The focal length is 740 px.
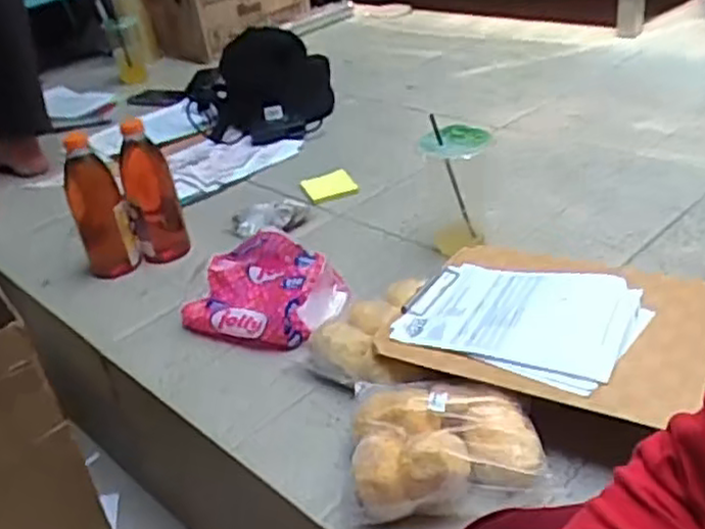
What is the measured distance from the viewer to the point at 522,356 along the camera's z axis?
674 millimetres

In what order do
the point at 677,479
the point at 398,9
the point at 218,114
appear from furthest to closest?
the point at 398,9
the point at 218,114
the point at 677,479

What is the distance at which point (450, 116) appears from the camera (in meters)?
1.526

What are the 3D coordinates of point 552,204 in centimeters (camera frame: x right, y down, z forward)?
(30.3, -9.1, 112.4)

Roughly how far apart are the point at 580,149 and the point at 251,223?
591 millimetres

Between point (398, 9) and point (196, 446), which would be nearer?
point (196, 446)

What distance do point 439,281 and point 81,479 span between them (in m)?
0.490

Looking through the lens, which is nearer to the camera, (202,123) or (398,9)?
(202,123)

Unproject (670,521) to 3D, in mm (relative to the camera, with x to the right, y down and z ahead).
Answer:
(130, 105, 302)

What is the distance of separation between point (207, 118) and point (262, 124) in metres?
0.136

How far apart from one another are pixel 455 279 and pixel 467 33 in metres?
1.239

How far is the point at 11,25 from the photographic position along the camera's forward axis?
4.220 ft

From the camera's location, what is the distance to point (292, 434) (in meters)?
0.726

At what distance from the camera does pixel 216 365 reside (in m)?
0.834

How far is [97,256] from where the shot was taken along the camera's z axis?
40.14 inches

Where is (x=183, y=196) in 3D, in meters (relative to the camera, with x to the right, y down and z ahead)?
(-0.281, -0.113, 1.235)

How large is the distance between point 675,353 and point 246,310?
1.484 feet

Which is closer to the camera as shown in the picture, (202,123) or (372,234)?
(372,234)

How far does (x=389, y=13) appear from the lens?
204.6 centimetres

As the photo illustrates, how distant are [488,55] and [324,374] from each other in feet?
3.746

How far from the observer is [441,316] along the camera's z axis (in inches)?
29.63

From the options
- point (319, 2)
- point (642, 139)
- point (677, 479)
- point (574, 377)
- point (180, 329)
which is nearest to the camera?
point (677, 479)

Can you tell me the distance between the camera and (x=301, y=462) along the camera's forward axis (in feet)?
2.260
